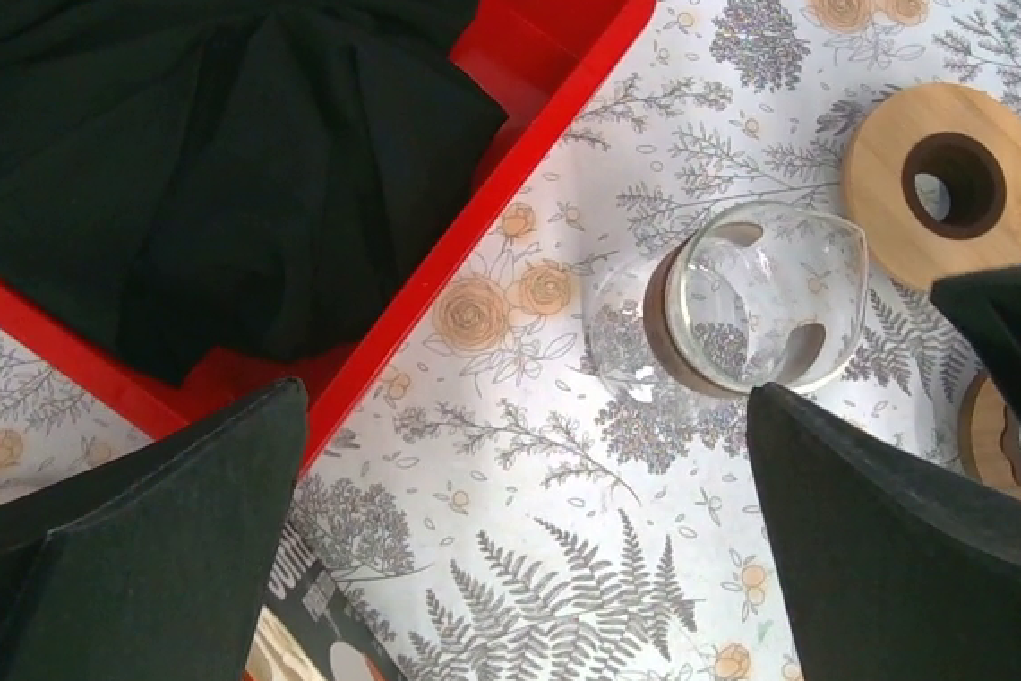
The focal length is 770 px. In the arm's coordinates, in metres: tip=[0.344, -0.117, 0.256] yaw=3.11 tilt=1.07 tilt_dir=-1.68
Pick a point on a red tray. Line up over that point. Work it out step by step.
Red tray: pixel (570, 0)
Going straight down, the gripper lands at: (466, 429)
Error right in the image ≈ 0.044 m
Error up in the image ≈ 0.211 m
Image right, in the arm's axes = (cos(yaw), sin(yaw)) = (cos(3.11), sin(3.11)) = (-1.000, 0.032)
Image up, in the arm's axes = (-sin(yaw), cos(yaw)) = (-0.032, -1.000)
Move = error right · image right + error up · image up = 0.044 · (-1.000, 0.032) + 0.211 · (-0.032, -1.000) = (-0.051, -0.210) m
Target = tip + move = (0.344, -0.117) + (-0.051, -0.210) = (0.293, -0.327) m
Distance to move = √((-0.051)² + (-0.210)²) = 0.216 m
Already lined up (within 0.02 m)? 0.216 ≥ 0.02, so no
